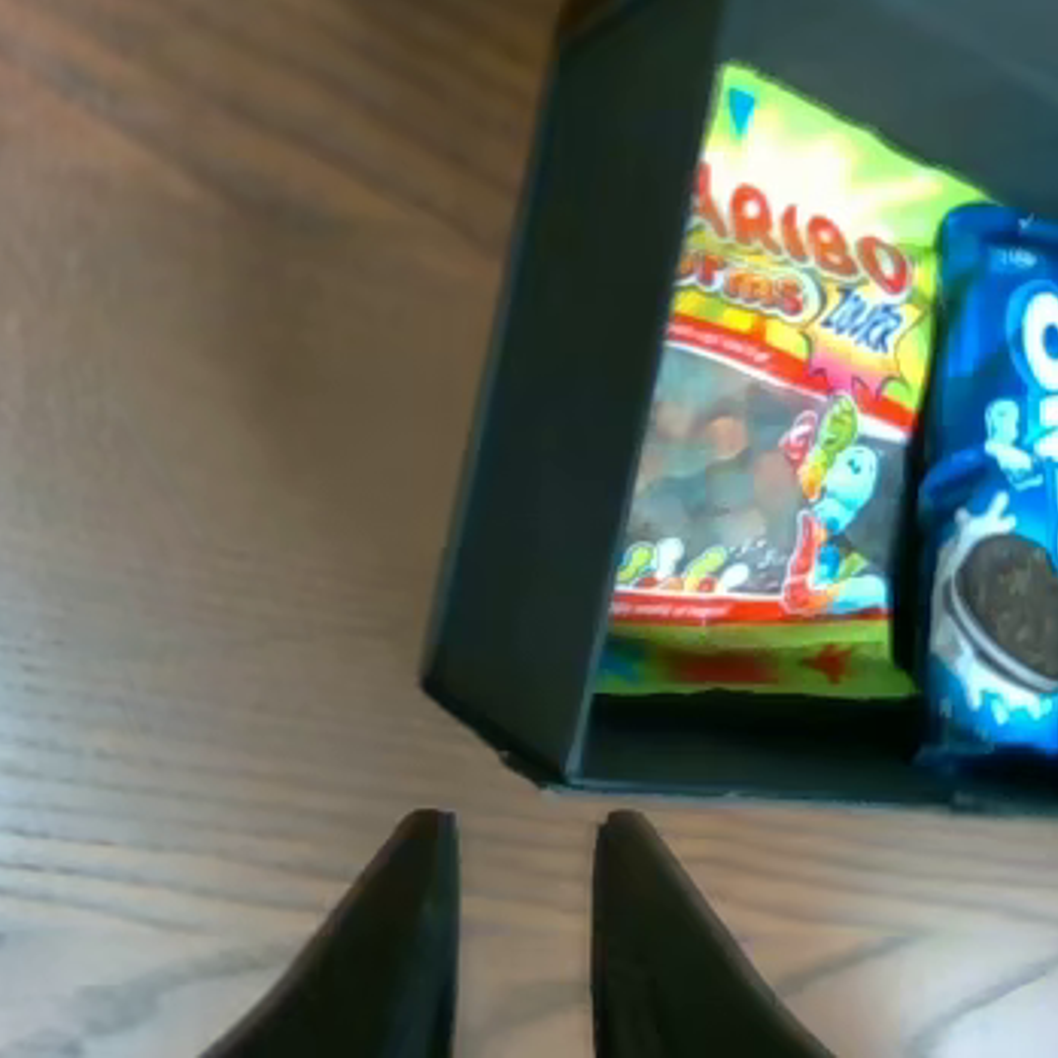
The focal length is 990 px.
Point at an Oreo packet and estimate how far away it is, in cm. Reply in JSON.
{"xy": [1001, 460], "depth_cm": 29.8}
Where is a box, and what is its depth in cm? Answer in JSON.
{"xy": [1041, 74], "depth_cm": 23.6}
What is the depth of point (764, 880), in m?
0.328
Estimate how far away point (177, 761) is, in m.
0.246
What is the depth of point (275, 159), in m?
0.240
